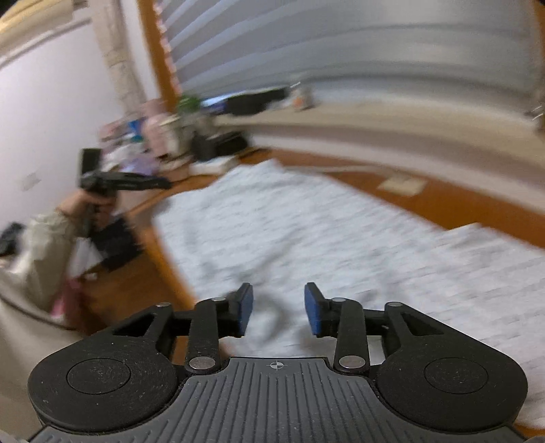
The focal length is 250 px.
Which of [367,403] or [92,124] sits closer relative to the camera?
[367,403]

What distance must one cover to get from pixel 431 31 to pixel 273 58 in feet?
1.404

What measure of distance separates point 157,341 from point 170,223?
1.393ft

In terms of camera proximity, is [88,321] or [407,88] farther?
[88,321]

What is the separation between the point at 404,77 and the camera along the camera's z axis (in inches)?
15.42

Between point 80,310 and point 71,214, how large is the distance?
3.023 ft

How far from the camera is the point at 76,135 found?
1.199 meters

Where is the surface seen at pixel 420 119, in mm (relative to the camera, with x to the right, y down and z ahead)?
(228, -171, 335)

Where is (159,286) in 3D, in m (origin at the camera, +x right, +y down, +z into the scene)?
(-0.721, 0.364, 1.427)

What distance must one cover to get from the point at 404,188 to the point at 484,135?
0.166 m

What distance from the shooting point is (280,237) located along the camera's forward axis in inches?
13.11

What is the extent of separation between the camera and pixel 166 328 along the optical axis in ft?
0.238

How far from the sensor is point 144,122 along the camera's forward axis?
35.94 inches

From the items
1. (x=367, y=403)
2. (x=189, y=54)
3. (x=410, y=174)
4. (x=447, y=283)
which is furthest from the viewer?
(x=189, y=54)

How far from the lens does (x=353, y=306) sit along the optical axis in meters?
0.089

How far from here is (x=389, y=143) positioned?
43.6 cm

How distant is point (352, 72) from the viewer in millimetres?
466

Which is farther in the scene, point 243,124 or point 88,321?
point 88,321

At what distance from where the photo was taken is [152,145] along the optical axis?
35.78 inches

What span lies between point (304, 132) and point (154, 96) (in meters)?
1.097

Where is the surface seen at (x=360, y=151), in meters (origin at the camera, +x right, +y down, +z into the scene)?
(0.173, -0.156, 0.496)

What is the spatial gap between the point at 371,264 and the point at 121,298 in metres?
1.650

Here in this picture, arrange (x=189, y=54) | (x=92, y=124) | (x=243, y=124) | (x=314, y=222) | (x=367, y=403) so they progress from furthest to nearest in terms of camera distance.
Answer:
(x=92, y=124)
(x=189, y=54)
(x=243, y=124)
(x=314, y=222)
(x=367, y=403)
